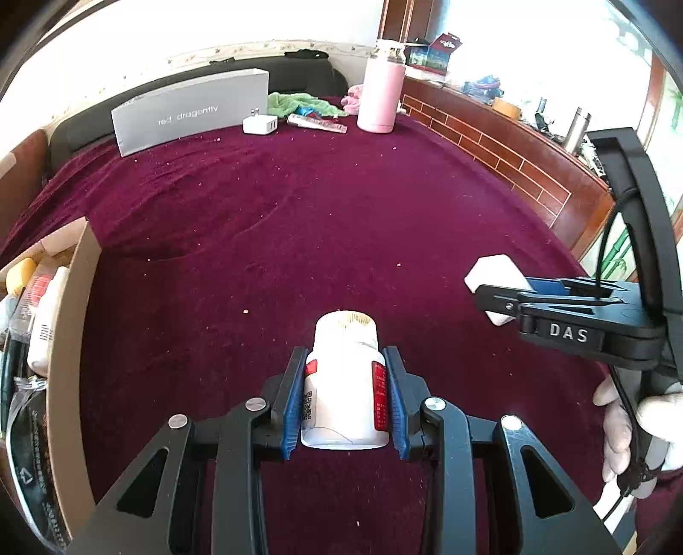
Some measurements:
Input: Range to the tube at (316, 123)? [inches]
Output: approximately 14.6 in
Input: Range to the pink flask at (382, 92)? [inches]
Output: approximately 13.2 in
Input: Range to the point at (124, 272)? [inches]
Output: approximately 6.2 in
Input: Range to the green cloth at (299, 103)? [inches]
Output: approximately 16.5 in
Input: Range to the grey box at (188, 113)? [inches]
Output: approximately 11.8 in
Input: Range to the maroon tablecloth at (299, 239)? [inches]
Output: approximately 7.9 in
